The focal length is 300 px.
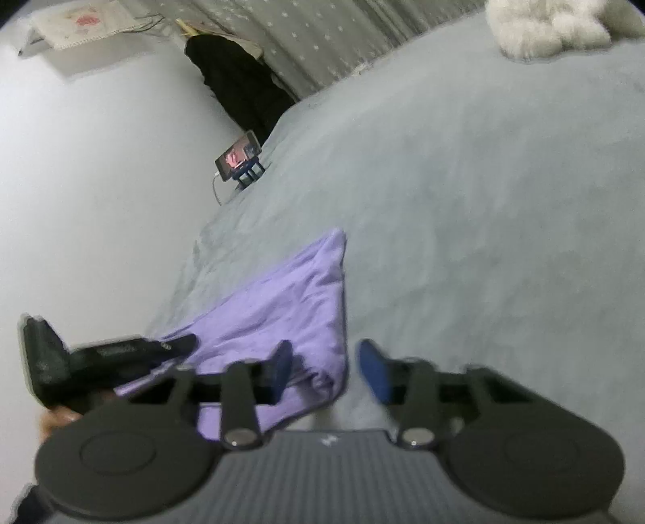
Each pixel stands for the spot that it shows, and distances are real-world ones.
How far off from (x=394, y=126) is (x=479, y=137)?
0.17 m

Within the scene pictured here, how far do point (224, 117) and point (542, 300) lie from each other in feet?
7.76

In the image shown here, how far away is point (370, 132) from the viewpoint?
40.3cm

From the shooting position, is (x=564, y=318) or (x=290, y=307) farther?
(x=290, y=307)

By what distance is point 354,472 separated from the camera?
0.152 ft

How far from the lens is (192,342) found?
0.930 feet

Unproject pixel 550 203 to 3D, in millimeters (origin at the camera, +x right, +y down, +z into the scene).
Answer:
(128, -43, 135)

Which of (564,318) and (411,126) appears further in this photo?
(411,126)

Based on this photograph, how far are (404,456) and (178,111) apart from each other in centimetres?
213.5

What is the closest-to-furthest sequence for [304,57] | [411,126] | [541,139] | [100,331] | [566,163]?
[566,163] < [541,139] < [411,126] < [100,331] < [304,57]

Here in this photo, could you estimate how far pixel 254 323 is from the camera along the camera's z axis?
232mm

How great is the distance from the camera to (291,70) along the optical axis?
1855 mm

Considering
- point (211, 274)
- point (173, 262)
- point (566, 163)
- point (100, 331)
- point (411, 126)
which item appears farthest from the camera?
point (173, 262)

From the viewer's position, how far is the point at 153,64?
1.47m

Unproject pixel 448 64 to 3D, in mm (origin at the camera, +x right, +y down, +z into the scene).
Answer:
(219, -389, 416)

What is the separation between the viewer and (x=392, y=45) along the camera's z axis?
1.63 meters

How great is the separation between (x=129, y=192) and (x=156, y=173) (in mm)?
215

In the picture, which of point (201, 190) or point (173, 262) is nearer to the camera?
point (173, 262)

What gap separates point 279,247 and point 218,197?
4.890 ft

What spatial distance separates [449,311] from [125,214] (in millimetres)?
1415

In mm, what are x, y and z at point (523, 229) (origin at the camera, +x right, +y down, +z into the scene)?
(108, -26, 141)

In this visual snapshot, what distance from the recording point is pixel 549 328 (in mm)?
103

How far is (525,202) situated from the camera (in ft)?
0.49
